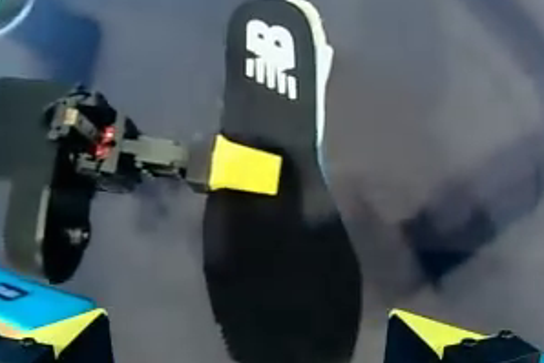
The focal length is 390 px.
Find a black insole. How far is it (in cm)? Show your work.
Position in the image: (280, 254)
Endpoints: (204, 216), (326, 193)
Size in pixels = sqrt((326 - 204)^2 + (216 - 193)^2) = 124 px
Actual size: about 7.0 cm
Depth = focal length * actual size / size in pixels = 390 * 7.0 / 124 = 22.0 cm
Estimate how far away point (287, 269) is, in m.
0.210
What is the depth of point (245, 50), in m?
0.238
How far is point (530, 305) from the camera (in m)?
0.425
